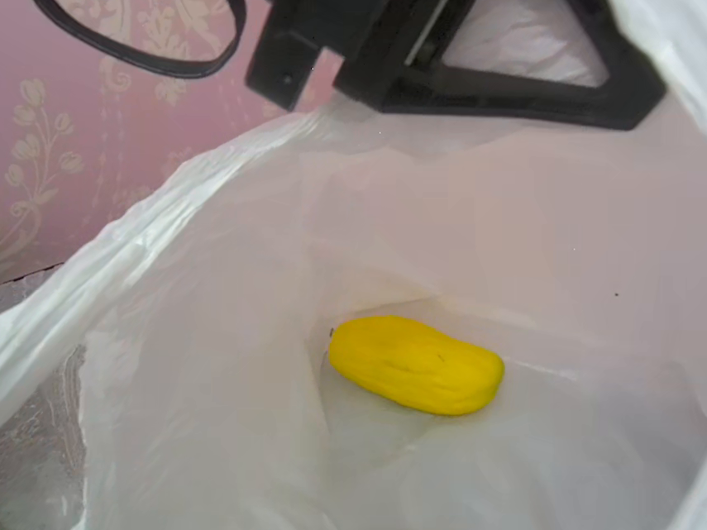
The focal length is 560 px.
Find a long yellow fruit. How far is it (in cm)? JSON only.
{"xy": [413, 365], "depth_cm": 38.4}
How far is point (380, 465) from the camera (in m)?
0.369
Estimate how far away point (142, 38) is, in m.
0.565
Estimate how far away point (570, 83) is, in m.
0.160
